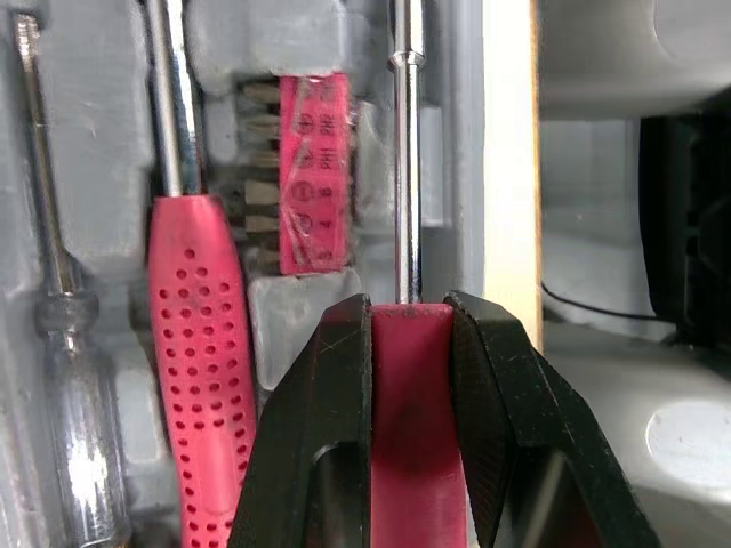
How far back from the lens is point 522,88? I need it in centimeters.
Point 522,88 is at a depth of 13.6 centimetres.

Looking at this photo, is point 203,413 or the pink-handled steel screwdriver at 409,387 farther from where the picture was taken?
Between point 203,413 and the pink-handled steel screwdriver at 409,387, the object deeper in the scene is point 203,413.

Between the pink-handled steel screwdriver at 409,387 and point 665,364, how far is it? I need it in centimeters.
Taking depth into account, point 665,364 and the pink-handled steel screwdriver at 409,387 are 25.0 centimetres apart.

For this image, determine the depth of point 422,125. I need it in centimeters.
In this image, the depth of point 422,125 is roughly 11.6 centimetres.

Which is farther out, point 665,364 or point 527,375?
Seen from the camera, of point 665,364 and point 527,375 the further one is point 665,364.

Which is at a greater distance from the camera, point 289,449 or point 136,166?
Between point 289,449 and point 136,166, the greater distance from the camera belongs to point 136,166.

